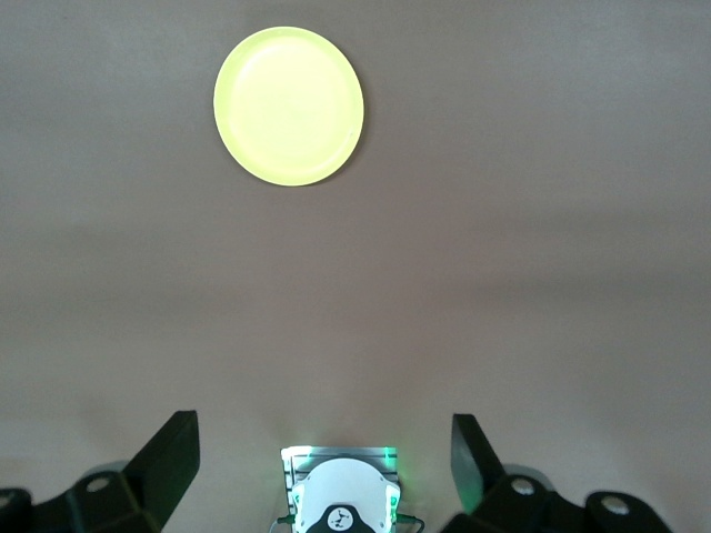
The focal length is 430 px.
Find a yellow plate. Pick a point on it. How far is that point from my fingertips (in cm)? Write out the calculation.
Where the fingertips would meet: at (330, 424), depth ≈ 16.4 cm
Yellow plate: at (287, 88), depth ≈ 52.8 cm
Ahead = object depth − fingertip depth = 52.8 − 16.4 = 36.4 cm
Right of the fingertips ≈ -7.7 cm
Down from the fingertips ≈ -28.2 cm
Total distance = √(ahead² + right² + down²) = √(36.4² + (-7.7)² + (-28.2)²) = 46.7 cm
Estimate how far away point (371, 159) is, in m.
0.558
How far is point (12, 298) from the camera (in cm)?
64.6
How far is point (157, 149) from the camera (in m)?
0.564
